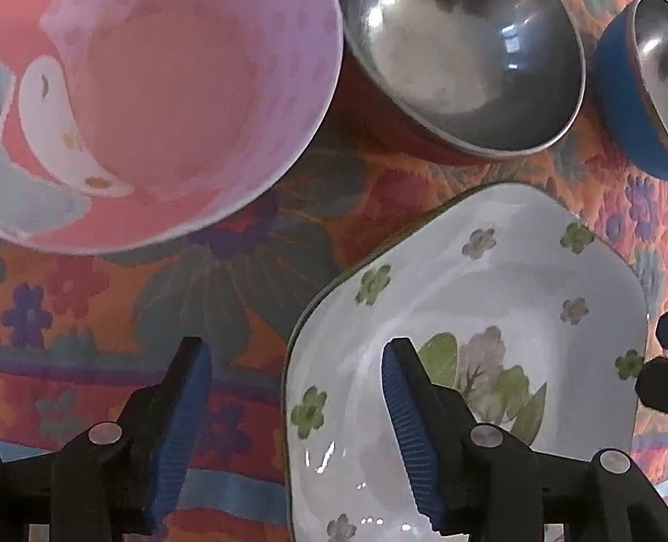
Need depth of the spot at pixel <179, 102> from the camera.
Answer: 17.5 centimetres from the camera.
So how far away from us is the spot at pixel <155, 438> in this picture?
Answer: Roughly 7.6 centimetres.
In this picture, how far from the camera is the spot at pixel <173, 477>?
Answer: 7.8 centimetres or so.
distance from camera to the spot at pixel <332, 145>?
Answer: The depth is 19.3 centimetres.
In the actual world, the spot at pixel <408, 80> is how far from the spot at pixel <173, 477>?
Answer: It's about 17.0 centimetres.
